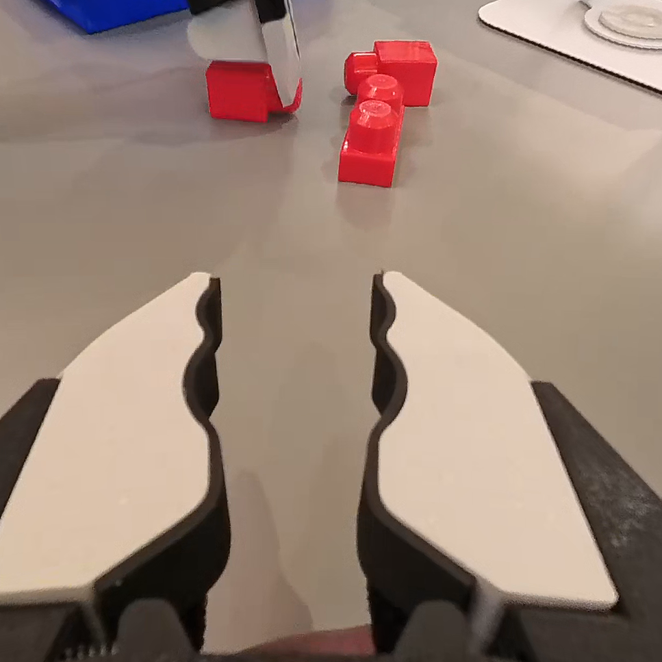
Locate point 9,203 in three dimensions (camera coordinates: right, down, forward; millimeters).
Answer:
(-179, -71, 293)

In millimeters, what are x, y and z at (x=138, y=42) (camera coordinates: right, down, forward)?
(-156, -232, 429)

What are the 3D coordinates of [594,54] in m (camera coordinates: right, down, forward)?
(0.205, -0.219, 0.443)

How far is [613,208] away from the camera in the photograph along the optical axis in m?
0.321

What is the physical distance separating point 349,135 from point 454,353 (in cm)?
24.1

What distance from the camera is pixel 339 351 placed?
9.57 inches

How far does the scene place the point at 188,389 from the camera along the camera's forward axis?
0.293 ft

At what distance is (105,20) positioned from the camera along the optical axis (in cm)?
42.9

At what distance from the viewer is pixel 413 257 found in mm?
285

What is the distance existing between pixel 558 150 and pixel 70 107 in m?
0.322

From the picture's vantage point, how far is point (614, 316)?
0.267 m

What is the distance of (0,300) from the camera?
24.9 centimetres

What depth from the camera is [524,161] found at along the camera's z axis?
1.139 feet

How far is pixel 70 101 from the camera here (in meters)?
0.366
